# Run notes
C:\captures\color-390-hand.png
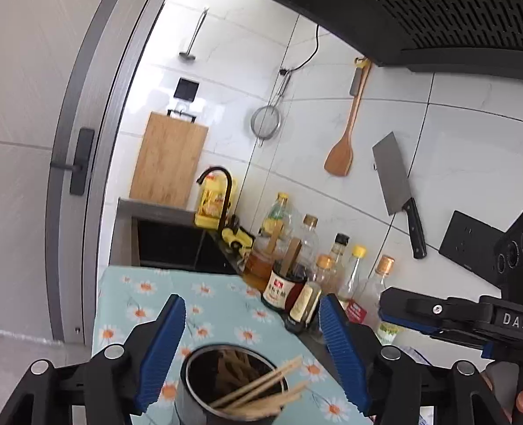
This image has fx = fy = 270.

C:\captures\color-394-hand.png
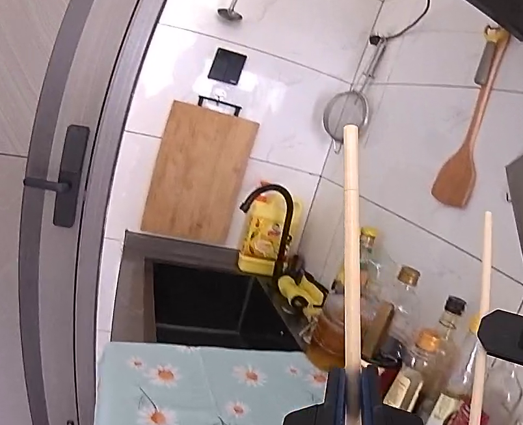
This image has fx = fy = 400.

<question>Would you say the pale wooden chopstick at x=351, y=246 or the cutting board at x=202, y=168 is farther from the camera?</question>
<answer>The cutting board.</answer>
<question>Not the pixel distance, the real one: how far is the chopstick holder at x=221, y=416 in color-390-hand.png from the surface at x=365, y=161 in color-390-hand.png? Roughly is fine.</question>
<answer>~65 cm.</answer>
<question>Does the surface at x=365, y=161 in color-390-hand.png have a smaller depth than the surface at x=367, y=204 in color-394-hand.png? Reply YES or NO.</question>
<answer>YES.</answer>
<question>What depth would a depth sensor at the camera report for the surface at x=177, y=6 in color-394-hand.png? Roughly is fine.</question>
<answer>~100 cm.</answer>
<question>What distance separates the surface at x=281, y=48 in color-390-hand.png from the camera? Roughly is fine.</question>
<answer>~112 cm.</answer>
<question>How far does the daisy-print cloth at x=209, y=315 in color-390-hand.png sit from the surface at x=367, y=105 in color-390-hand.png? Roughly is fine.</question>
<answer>~68 cm.</answer>
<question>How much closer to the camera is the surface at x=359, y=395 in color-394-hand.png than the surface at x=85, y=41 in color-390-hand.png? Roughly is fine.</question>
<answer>67 cm.</answer>
